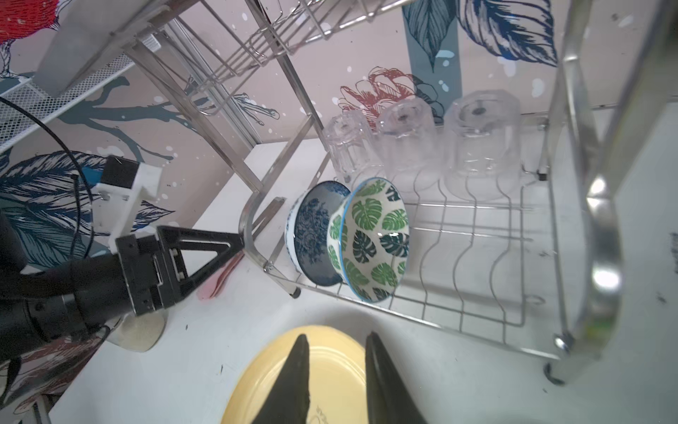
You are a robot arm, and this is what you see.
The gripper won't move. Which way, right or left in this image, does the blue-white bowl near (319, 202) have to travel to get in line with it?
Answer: right
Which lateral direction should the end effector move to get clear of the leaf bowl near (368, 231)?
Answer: left
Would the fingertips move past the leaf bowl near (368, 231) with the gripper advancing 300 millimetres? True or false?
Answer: True.
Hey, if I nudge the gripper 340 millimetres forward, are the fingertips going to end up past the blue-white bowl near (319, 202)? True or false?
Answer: True.
